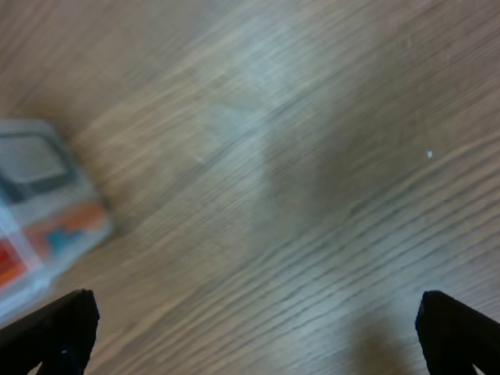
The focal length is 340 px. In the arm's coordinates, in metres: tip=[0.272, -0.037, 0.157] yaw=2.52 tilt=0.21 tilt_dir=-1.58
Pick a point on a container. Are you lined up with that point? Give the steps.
Container: at (16, 218)
Spot straight below the gripper: (281, 175)
Offset right in the picture ≈ -0.159 m
Offset up in the picture ≈ -0.015 m
Picture right, in the arm's axes = (cos(yaw), sin(yaw)) = (cos(2.52), sin(2.52)) = (-0.813, 0.582)
Picture up, in the arm's axes = (-sin(yaw), cos(yaw)) = (-0.582, -0.813)
Move = offset right · picture right + offset up · picture up = -0.159 · (-0.813, 0.582) + (-0.015) · (-0.582, -0.813) = (0.138, -0.080) m
New position = tip + move = (0.272, -0.037) + (0.138, -0.080) = (0.410, -0.117) m
Length of the move = √(0.138² + (-0.080)²) = 0.160 m
Lined up (within 0.02 m)? 0.160 ≥ 0.02, so no
